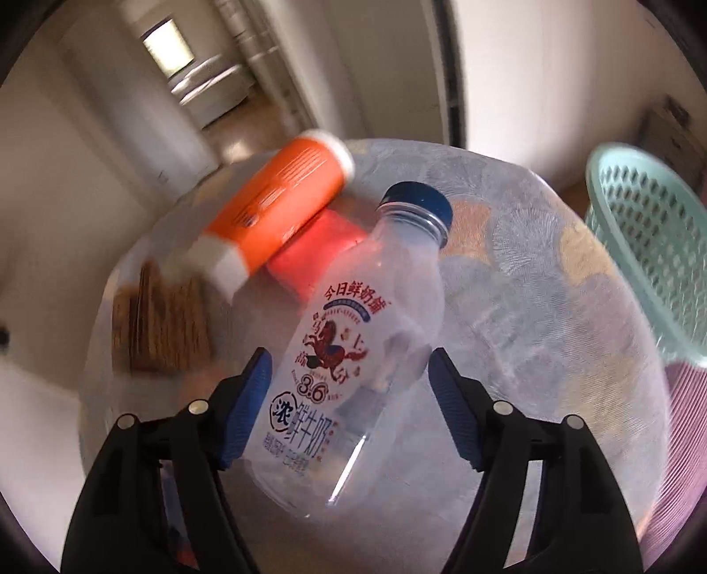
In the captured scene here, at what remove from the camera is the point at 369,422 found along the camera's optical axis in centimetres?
8.9

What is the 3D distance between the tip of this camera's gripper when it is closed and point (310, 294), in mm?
43

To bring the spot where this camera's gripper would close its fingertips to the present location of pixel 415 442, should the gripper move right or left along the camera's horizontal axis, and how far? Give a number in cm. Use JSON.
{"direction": "right", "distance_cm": 2.9}

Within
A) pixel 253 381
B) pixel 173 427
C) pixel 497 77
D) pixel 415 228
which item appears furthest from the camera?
pixel 497 77

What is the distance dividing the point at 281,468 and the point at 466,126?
0.632m

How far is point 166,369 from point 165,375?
1.8 centimetres

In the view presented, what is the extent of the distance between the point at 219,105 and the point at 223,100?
0.082m

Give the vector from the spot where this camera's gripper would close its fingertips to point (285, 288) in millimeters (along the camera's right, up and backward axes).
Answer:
(-43, 36, -39)

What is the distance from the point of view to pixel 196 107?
236.0 centimetres

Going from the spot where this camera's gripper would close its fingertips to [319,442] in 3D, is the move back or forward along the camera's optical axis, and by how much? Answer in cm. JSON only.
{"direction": "back", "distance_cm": 4.3}

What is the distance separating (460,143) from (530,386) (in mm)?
595

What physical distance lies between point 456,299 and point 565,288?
6.7 cm

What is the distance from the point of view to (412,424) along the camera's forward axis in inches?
4.55

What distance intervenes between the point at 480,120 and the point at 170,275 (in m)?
0.633

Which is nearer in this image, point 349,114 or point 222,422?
point 222,422

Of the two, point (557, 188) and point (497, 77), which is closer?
point (497, 77)

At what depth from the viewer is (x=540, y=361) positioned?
10.8cm

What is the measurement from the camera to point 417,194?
120 mm

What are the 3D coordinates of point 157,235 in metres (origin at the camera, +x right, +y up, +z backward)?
(-0.218, 0.057, -0.245)

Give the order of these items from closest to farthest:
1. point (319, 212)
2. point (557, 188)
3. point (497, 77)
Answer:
point (319, 212)
point (497, 77)
point (557, 188)

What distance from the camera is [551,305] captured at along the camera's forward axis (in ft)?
0.385

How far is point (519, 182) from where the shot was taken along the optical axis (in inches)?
6.03

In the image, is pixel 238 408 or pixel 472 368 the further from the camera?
pixel 472 368

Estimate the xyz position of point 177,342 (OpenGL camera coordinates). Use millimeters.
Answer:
(-127, -41, -166)

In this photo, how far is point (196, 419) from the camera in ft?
0.215

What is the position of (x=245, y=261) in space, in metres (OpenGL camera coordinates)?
(-0.051, 0.012, -0.122)

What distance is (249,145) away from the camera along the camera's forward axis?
1.984 metres
